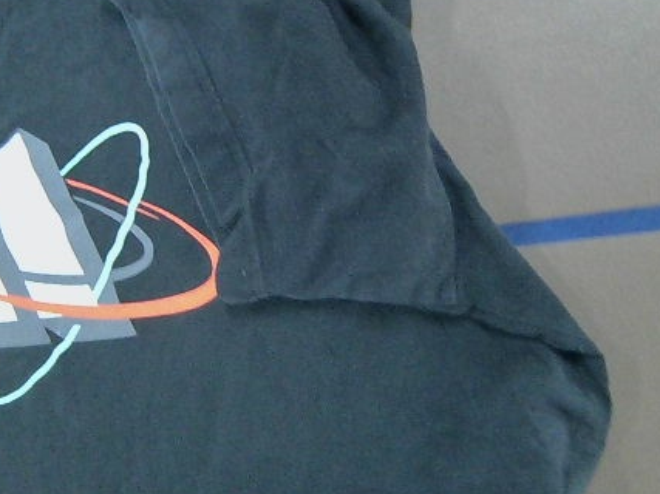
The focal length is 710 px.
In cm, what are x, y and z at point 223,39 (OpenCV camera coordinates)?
(-4.9, -9.6, 32.6)

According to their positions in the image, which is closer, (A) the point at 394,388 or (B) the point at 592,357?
(B) the point at 592,357

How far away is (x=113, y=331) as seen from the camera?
1.148 feet

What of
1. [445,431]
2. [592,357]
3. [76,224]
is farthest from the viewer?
[76,224]

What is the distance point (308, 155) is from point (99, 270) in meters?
0.12

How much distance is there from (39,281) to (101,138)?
8.1cm

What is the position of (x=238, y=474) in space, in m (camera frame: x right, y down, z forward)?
(-0.041, 0.102, 0.324)

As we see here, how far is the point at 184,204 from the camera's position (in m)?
0.34

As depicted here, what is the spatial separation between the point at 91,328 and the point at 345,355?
0.13 m

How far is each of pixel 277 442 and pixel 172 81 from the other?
17.5cm

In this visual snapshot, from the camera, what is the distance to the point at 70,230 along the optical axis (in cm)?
36.1

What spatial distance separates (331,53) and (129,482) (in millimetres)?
222

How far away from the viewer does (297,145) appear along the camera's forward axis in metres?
0.31

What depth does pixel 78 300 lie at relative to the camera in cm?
35.8

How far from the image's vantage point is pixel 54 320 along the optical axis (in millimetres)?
362

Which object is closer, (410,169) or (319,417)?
(410,169)

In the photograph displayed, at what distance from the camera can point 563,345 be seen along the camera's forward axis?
27.5 cm

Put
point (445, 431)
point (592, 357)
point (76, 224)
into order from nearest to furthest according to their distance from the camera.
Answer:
point (592, 357) → point (445, 431) → point (76, 224)

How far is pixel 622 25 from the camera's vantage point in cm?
27.5

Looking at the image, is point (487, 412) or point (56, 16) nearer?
point (487, 412)

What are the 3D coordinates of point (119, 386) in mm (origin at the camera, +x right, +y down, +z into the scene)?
(-102, 68, 347)

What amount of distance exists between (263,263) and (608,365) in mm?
146

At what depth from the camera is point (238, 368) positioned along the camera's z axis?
326mm
